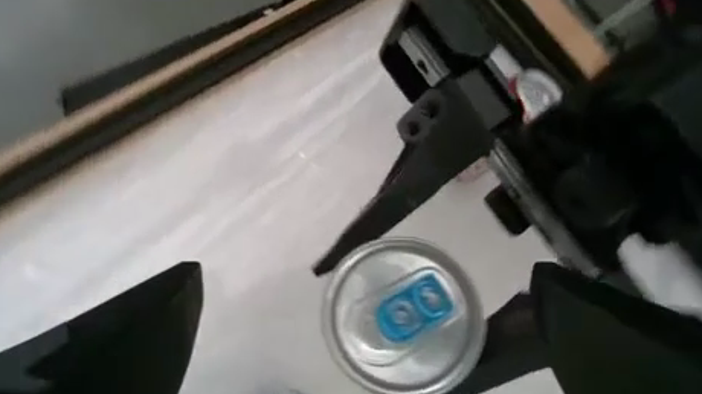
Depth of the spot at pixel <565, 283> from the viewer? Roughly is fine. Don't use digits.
four inches
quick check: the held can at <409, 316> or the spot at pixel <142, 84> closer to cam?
the held can at <409, 316>
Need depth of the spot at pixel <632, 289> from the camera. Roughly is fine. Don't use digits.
seven inches
